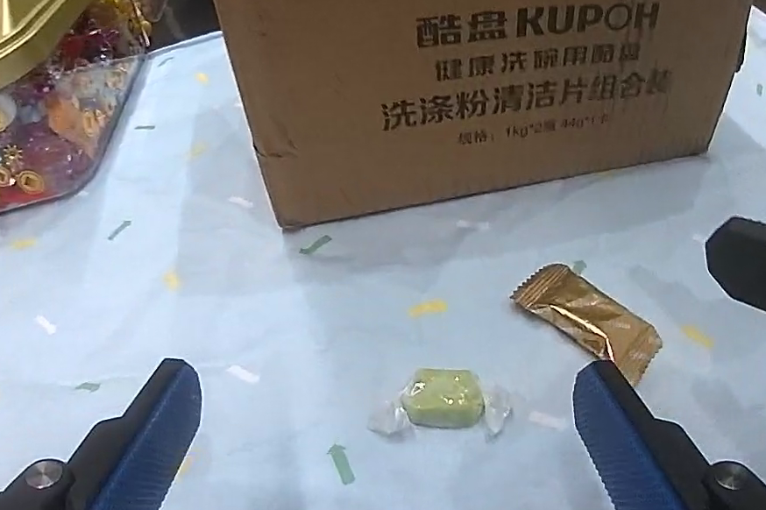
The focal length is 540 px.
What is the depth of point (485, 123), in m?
0.219
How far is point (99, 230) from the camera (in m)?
0.260
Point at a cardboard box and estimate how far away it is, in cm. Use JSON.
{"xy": [457, 14], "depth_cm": 18.2}
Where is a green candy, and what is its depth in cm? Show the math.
Position in the image: (443, 398)
Opposite edges: (401, 396), (484, 400)
Size in pixels = √((484 - 401)² + (400 - 396)²) = 83 px
True size ≈ 2.8 cm
Distance from the camera = focal length · true size / size in pixels = 540 · 2.8 / 83 = 18.2 cm
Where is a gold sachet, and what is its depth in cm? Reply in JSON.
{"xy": [555, 295], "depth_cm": 19.9}
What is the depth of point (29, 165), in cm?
26.7
